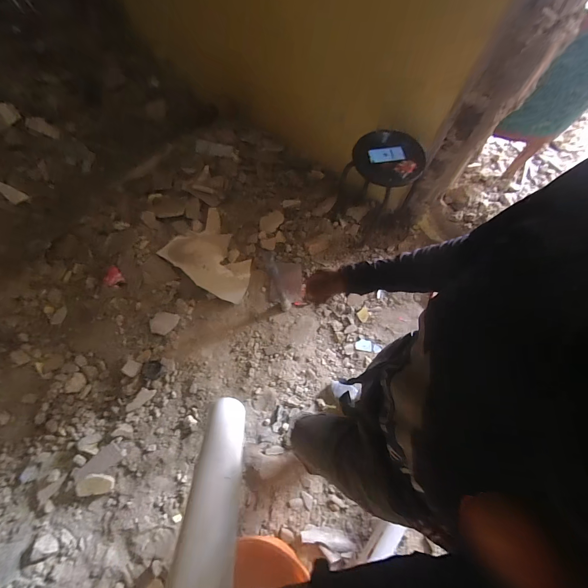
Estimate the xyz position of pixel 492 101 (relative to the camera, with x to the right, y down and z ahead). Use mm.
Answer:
(698, -677, 991)

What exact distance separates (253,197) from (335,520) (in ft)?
5.694

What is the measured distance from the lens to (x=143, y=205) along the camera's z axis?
1.616 metres

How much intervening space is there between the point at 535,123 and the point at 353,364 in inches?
54.80

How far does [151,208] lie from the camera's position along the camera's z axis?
1605 millimetres

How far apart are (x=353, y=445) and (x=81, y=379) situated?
4.725ft

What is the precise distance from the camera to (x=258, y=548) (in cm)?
100.3

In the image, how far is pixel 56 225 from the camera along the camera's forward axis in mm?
1952

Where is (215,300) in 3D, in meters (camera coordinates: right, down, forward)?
(-0.424, 0.037, 1.525)

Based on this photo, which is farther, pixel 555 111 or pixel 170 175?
pixel 170 175

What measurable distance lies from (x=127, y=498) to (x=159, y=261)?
1.096 meters

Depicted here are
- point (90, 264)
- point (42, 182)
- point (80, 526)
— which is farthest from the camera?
point (42, 182)

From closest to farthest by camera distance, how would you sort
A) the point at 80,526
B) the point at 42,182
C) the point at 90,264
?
the point at 80,526
the point at 90,264
the point at 42,182

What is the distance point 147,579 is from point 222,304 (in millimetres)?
1210

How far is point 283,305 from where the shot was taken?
152.5 centimetres

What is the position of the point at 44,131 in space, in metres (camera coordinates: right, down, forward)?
(-1.706, -1.111, 1.922)

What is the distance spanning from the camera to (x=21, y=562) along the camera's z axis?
45.68 inches

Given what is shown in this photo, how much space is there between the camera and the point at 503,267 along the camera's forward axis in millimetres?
395

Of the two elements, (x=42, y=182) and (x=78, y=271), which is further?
(x=42, y=182)

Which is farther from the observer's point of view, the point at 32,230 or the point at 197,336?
the point at 32,230

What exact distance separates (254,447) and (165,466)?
405 mm

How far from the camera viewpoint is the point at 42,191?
1.846 m

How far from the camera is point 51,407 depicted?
1355 millimetres
